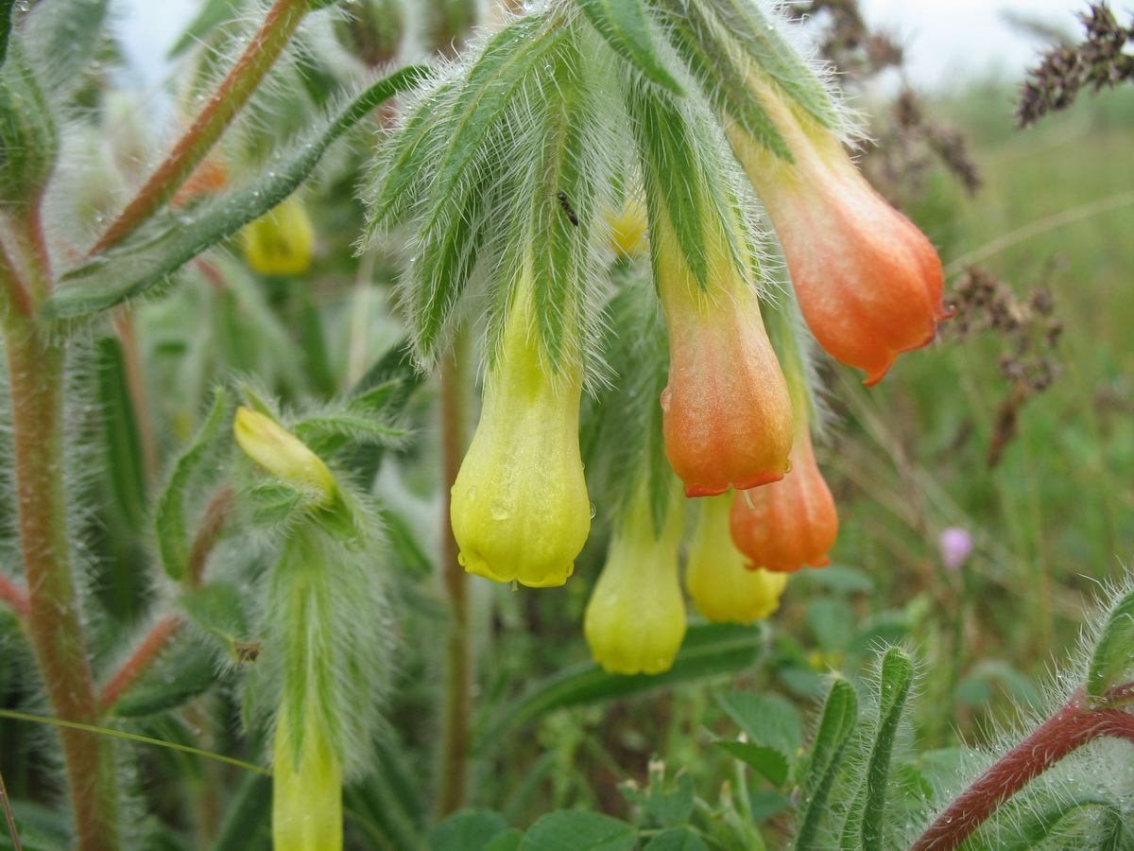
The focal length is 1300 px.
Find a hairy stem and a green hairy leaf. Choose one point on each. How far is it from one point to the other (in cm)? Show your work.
Hairy stem: at (454, 592), depth ≈ 12.2 cm
Green hairy leaf: at (206, 222), depth ≈ 9.3 cm
Offset in the image plane ≈ 3.4 cm
Depth offset = 12.2 − 9.3 = 2.9 cm
Total distance = √(offset in the image plane² + depth offset²) = √(3.4² + 2.9²) = 4.5 cm
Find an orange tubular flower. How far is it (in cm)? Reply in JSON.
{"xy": [844, 244], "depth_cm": 7.7}
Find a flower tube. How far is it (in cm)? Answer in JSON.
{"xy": [524, 465], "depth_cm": 7.9}
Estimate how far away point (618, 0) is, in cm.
7.4
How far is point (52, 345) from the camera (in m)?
0.095
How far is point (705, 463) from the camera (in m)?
0.076
